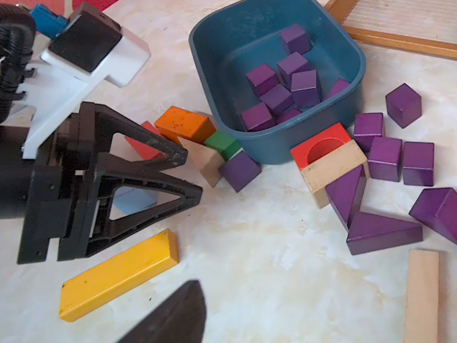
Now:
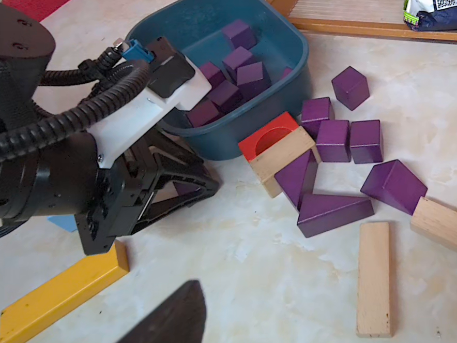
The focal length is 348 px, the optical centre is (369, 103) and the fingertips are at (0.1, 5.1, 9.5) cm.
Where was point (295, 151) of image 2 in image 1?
[346, 165]
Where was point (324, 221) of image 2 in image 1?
[372, 241]
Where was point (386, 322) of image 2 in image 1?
out of view
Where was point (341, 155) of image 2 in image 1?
[392, 175]
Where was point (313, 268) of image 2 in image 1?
[358, 288]
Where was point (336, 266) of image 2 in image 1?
[382, 290]
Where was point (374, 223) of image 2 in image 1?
[423, 250]
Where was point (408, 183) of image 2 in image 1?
out of view
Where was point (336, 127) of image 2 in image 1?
[388, 145]
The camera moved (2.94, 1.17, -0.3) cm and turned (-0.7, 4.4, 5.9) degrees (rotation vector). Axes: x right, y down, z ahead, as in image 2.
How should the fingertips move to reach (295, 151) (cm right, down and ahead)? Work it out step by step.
Same point in image 1: (346, 165)
Lens distortion: small
Corrected for the turn = (346, 165) rotated by (0.7, -4.4, -5.9) degrees = (325, 164)
Parallax in x = 325 - 295 = 30 px
Pixels from centre = 325 - 369 = -44 px
Depth = (focal length * move right - pixels from centre * move ahead) / parallax = (348 * 2.94 - (-44) * (-0.3)) / 30 = (1023.12 - 13.2) / 30 = 1009.92 / 30 = 33.7 cm
Right of the camera ~ -7.2 cm
Down from the camera ~ 4.3 cm
From the fingertips = (right, down, depth) - fingertips = (-7.2, 4.3, 33.7) - (0.1, 5.1, 9.5) = (-7.3, -0.8, 24.2) cm
Between the fingers? no
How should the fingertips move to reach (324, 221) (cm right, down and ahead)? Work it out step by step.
Same point in image 1: (372, 241)
Lens distortion: small
Corrected for the turn = (372, 241) rotated by (0.7, -4.4, -5.9) degrees = (359, 237)
Parallax in x = 359 - 324 = 35 px
Pixels from centre = 359 - 369 = -10 px
Depth = (focal length * move right - pixels from centre * move ahead) / parallax = (348 * 2.94 - (-10) * (-0.3)) / 35 = (1023.12 - 3) / 35 = 1020.12 / 35 = 29.1 cm
Right of the camera ~ -3.8 cm
Down from the camera ~ 9.2 cm
From the fingertips = (right, down, depth) - fingertips = (-3.8, 9.2, 29.1) - (0.1, 5.1, 9.5) = (-3.9, 4.1, 19.6) cm
Between the fingers? no
